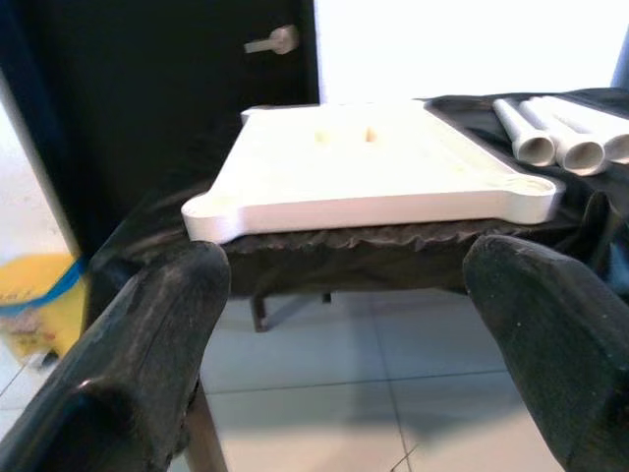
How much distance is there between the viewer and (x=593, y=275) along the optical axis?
71mm

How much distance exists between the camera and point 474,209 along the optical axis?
419 mm

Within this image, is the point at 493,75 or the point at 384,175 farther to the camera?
the point at 493,75

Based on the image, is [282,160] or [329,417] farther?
[329,417]

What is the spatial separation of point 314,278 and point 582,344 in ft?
1.212

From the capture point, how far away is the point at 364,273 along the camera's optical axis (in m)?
0.426

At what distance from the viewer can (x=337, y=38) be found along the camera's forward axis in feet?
3.133

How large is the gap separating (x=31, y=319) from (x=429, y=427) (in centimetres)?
108.4

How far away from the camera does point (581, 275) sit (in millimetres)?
71

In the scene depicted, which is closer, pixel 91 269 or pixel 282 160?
pixel 91 269

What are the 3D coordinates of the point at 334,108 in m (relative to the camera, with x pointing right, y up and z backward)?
(0.029, 0.267, -0.832)

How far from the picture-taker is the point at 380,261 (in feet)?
1.365

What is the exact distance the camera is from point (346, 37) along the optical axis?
954 millimetres

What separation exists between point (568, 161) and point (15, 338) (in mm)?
1395

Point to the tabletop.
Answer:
(373, 167)

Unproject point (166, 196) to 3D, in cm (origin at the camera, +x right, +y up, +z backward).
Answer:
(-20.2, 5.1, -51.5)

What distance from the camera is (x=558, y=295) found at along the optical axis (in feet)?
0.227

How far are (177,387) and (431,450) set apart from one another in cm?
94.8
